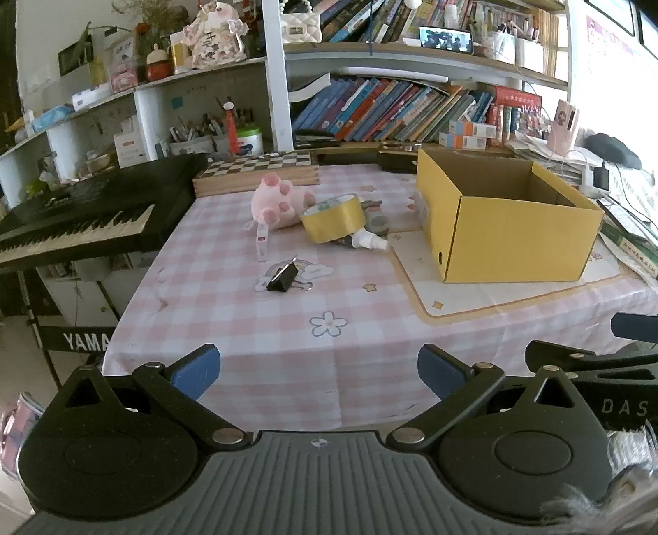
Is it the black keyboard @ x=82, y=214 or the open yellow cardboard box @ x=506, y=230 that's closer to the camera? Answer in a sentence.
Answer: The closer one is the open yellow cardboard box.
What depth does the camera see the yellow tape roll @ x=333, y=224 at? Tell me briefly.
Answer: Around 0.409 metres.
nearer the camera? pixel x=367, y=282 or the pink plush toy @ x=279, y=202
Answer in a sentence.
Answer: Pixel x=367, y=282 is nearer.
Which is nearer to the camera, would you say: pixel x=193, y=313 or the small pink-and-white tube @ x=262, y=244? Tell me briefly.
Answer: Should be pixel x=193, y=313.
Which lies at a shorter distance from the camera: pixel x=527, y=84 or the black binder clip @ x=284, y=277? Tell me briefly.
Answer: The black binder clip @ x=284, y=277, it seems.
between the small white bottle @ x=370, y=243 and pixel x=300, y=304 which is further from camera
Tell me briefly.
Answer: Farther: the small white bottle @ x=370, y=243
